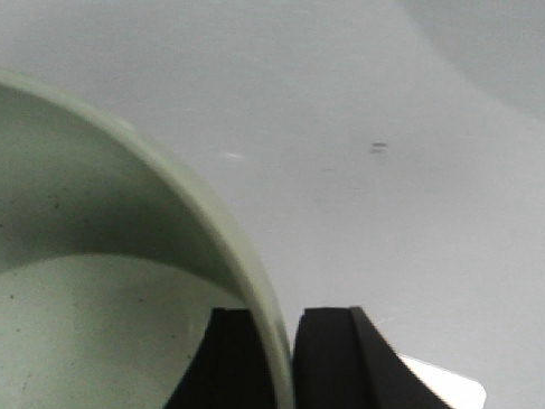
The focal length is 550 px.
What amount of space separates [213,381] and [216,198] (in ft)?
0.436

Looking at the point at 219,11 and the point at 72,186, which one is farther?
the point at 219,11

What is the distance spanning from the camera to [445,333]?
0.211m

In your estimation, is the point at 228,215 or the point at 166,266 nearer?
the point at 166,266

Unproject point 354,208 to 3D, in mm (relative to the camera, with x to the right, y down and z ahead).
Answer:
(32, 2, 214)

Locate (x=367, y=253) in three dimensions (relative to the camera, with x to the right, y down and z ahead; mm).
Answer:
(37, 19, 214)

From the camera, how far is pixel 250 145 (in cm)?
21.8

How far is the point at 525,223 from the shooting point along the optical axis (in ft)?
0.679

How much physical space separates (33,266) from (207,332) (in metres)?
0.082

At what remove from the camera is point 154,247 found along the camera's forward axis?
164mm

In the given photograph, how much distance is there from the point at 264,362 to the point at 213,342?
0.012 meters

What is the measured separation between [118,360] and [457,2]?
17.3 centimetres

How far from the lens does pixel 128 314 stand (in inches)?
6.42

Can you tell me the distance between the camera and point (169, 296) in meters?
0.163

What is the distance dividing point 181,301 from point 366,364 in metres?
0.082

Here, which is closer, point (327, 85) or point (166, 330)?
point (166, 330)

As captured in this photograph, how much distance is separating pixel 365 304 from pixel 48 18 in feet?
0.562

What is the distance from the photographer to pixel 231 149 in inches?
8.63

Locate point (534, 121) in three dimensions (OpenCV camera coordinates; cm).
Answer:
(9.8, -3.1, 20.6)

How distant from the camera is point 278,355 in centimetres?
10.2

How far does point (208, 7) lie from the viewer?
0.219m
